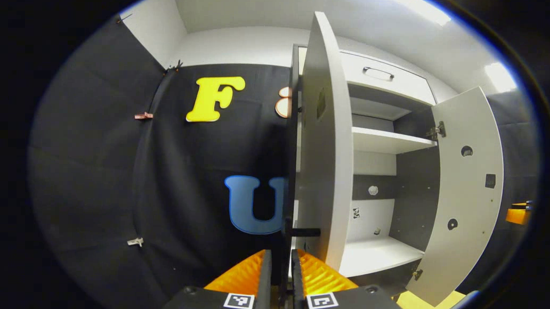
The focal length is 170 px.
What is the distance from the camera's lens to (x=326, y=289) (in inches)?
2.51

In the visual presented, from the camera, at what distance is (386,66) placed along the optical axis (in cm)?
43.2

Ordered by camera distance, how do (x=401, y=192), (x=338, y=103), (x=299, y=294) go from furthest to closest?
1. (x=401, y=192)
2. (x=338, y=103)
3. (x=299, y=294)

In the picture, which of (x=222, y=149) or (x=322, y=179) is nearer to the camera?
(x=322, y=179)

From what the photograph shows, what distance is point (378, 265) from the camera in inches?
13.60

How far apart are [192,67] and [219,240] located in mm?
1111

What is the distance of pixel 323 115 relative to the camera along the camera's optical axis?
0.174 metres

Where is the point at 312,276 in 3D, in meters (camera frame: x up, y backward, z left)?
(-0.088, -0.082, -0.024)

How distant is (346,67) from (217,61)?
2.697ft

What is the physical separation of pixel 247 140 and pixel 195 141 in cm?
25.2

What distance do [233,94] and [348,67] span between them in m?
0.584

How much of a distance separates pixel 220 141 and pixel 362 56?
2.340 ft

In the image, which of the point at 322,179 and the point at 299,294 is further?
the point at 322,179

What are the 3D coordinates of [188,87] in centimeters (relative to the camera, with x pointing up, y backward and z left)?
(43.7, -79.7, 47.5)

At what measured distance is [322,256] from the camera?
0.126 metres

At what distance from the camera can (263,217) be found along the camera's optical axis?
720mm

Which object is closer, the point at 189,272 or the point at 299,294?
the point at 299,294

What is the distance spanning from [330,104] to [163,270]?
1.119 meters

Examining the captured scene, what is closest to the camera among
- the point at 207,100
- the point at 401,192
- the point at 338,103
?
the point at 338,103

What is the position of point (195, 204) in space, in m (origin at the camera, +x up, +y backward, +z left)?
(-0.258, -0.703, 0.376)

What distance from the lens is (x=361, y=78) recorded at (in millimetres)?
414

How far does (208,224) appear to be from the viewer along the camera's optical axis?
0.695 m

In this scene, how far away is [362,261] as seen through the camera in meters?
0.398
